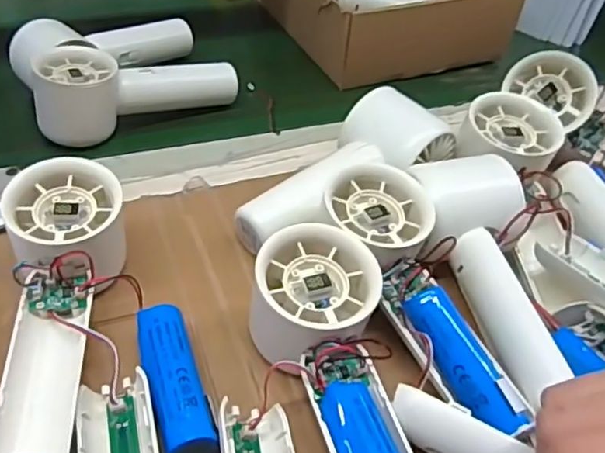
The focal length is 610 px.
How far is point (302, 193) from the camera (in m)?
0.34
